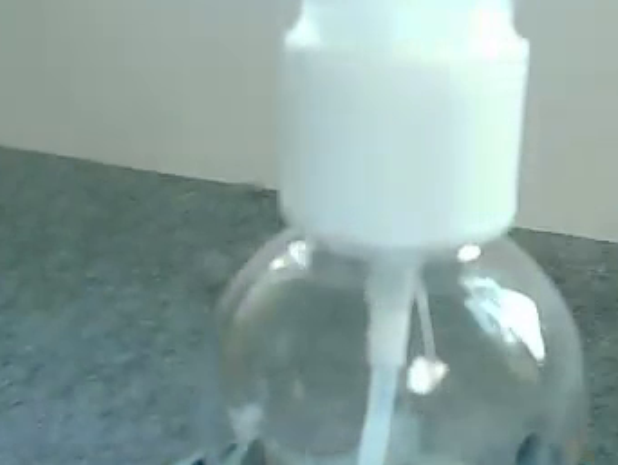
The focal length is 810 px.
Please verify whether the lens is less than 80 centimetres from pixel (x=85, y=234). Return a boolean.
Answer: true
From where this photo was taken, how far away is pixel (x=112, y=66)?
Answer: 51 centimetres
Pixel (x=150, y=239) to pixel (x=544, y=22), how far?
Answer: 24 centimetres
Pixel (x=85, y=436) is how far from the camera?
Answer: 34 centimetres
